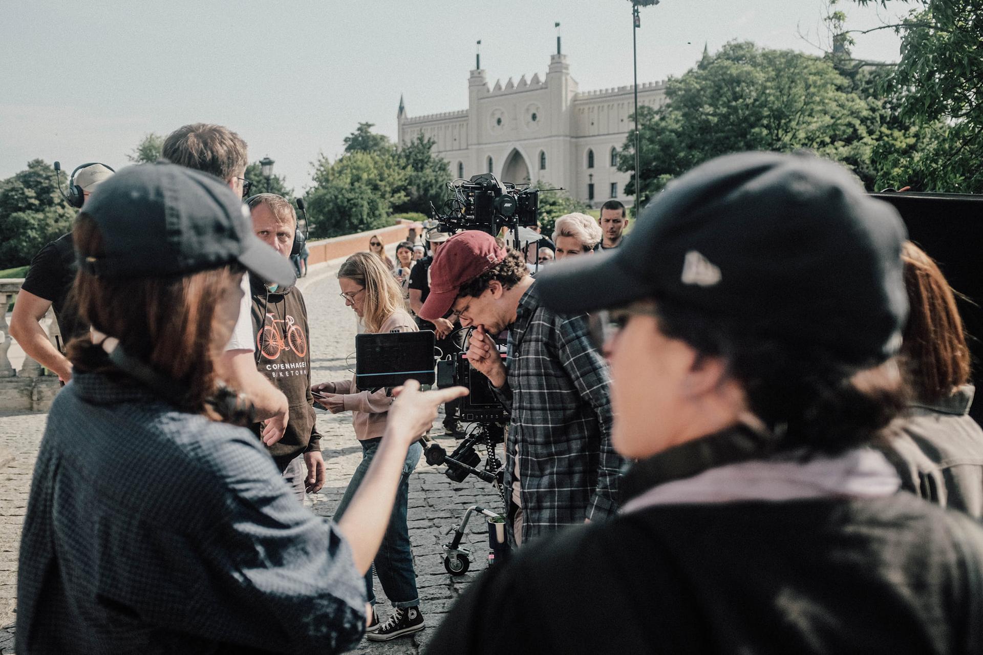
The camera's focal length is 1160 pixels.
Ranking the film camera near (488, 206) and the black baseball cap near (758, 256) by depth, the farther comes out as the film camera.
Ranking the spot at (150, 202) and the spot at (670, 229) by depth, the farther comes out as the spot at (150, 202).
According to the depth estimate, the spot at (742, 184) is 39.9 in from the camera.
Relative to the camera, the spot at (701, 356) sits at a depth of 40.6 in.
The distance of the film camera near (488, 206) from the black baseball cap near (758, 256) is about 129.0 in.
